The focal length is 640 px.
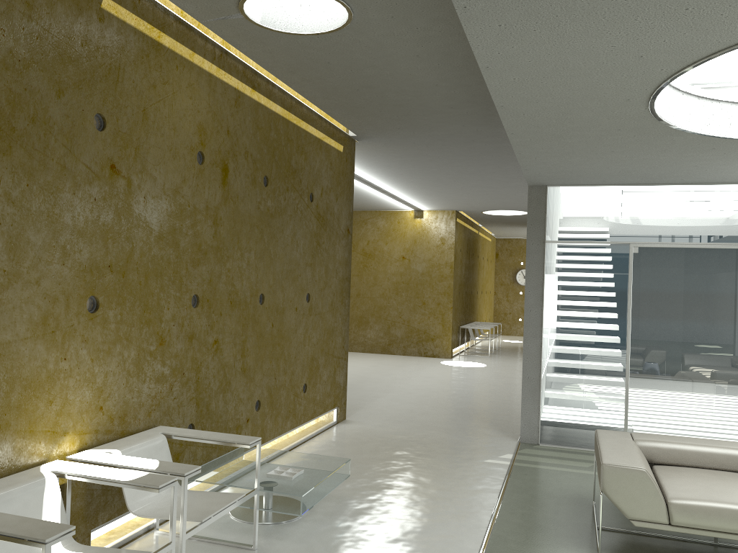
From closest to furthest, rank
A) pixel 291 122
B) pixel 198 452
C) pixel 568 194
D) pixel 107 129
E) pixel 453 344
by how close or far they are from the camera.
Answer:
pixel 107 129, pixel 198 452, pixel 291 122, pixel 568 194, pixel 453 344

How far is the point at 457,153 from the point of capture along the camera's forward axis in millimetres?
8080

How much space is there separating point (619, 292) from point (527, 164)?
1829 mm

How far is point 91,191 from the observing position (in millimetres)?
3456

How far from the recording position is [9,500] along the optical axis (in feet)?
9.06

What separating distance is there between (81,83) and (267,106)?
2.17m

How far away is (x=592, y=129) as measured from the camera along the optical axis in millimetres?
4284

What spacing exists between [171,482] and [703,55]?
3.12 m

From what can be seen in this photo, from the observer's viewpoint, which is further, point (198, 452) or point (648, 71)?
point (198, 452)

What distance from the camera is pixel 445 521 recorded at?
4.38m

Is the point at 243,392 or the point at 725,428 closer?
the point at 243,392

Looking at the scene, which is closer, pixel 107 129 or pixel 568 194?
pixel 107 129

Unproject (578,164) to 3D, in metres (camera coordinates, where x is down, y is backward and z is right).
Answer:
(-0.96, -5.50, 1.80)

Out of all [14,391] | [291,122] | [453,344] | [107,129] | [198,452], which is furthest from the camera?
[453,344]

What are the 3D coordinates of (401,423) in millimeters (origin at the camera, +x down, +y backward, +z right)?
(1708, -7442, 373)

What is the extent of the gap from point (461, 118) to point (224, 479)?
411cm

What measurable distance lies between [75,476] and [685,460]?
12.6 ft

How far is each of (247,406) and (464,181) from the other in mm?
6171

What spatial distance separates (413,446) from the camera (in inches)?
252

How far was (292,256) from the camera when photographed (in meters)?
5.98

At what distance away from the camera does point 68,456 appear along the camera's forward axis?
130 inches

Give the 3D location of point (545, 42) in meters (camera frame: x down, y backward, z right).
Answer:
(-1.03, -2.80, 0.77)

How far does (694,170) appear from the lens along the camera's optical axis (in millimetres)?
5582
